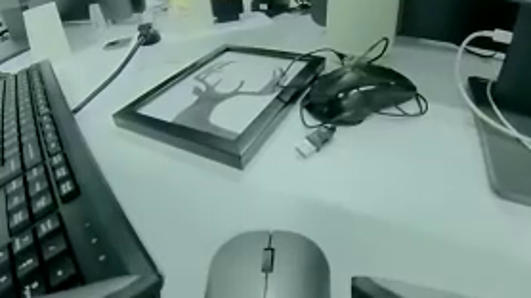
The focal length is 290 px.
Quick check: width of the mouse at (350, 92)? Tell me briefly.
roughly 1.9 in
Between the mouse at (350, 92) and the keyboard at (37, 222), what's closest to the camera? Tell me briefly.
The keyboard sits closer.
